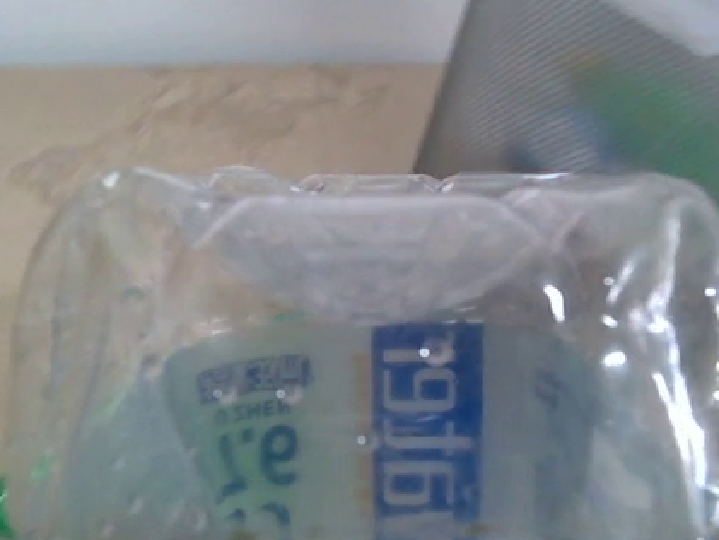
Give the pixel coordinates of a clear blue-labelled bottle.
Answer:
(379,443)

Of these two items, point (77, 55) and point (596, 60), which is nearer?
point (596, 60)

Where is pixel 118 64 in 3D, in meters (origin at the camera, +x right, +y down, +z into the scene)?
(-0.219, -0.187, 0.612)

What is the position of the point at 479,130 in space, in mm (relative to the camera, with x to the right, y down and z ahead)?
(64, -74, 357)

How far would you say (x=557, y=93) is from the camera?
12.04 inches

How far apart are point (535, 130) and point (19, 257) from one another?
30.5 centimetres

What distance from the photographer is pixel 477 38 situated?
1.123ft

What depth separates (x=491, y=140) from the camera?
0.35 meters

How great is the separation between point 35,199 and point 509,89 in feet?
1.02

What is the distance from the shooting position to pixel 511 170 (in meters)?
0.35

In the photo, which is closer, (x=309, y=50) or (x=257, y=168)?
(x=257, y=168)

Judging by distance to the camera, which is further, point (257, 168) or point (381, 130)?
point (381, 130)

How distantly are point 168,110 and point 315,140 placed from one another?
126mm

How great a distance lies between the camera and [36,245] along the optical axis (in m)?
0.38

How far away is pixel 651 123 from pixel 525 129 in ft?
0.22

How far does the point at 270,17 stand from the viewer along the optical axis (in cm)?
65.7

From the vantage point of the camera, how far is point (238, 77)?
2.079 ft

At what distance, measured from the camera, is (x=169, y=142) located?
0.53 meters
